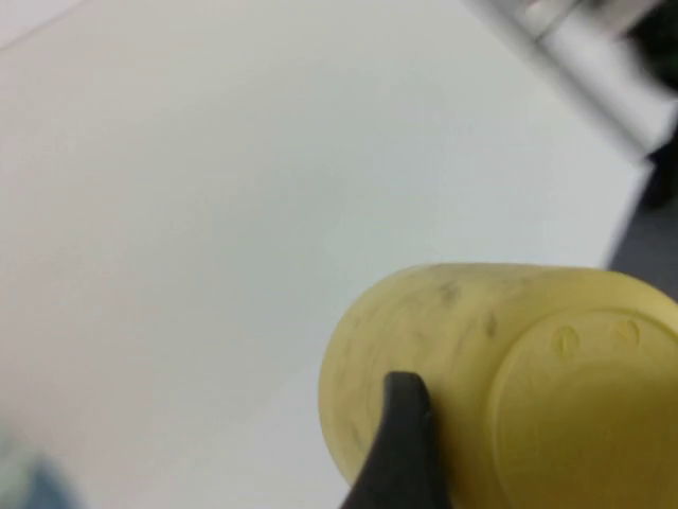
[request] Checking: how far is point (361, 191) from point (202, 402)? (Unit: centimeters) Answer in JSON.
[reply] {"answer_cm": 28.5}
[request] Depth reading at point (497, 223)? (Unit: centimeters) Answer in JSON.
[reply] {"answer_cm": 74.7}
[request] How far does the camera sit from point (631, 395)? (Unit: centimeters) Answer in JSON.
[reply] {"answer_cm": 10.3}
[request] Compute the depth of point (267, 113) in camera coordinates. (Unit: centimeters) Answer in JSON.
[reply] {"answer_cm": 67.5}
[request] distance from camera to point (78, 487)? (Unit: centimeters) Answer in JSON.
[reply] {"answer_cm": 46.3}
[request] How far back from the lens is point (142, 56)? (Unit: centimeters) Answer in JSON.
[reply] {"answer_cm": 63.9}
